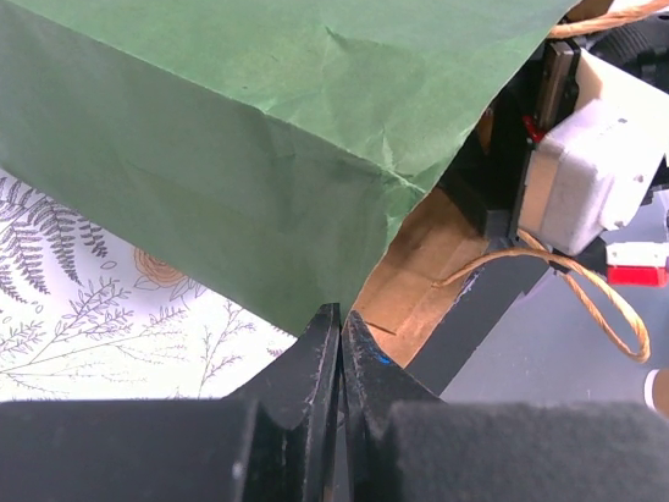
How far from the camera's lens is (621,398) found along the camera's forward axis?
24.10 inches

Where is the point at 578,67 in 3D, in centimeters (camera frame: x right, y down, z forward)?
(9.7, -7.3, 18.7)

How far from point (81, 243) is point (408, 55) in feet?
0.820

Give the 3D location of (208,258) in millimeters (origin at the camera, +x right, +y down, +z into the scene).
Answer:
(-49, 3, 187)

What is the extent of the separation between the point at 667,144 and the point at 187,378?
0.980 feet

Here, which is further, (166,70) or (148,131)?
(148,131)

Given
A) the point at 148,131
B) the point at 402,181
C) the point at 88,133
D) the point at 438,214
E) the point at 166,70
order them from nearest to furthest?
the point at 402,181 → the point at 166,70 → the point at 148,131 → the point at 88,133 → the point at 438,214

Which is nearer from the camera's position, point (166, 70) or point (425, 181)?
point (425, 181)

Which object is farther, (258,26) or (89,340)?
(89,340)

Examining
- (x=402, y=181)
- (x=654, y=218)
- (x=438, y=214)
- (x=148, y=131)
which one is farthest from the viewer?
(x=654, y=218)

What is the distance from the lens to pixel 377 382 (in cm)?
8.5

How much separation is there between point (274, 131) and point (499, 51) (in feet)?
0.227

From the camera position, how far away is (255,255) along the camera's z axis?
0.545ft

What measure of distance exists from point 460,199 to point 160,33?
16.7cm

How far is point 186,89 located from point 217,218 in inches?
1.75

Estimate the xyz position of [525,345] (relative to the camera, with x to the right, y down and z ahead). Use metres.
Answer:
(0.211, 0.104, 0.522)

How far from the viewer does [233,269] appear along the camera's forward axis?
17.9cm

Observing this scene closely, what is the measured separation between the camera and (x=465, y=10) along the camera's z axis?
14.9 centimetres

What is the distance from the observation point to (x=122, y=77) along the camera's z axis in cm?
15.4

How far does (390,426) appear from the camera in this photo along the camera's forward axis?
3.8 centimetres

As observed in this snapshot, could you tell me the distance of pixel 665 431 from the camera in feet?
0.105

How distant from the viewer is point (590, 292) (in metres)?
0.599

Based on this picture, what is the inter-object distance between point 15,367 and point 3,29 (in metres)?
0.189
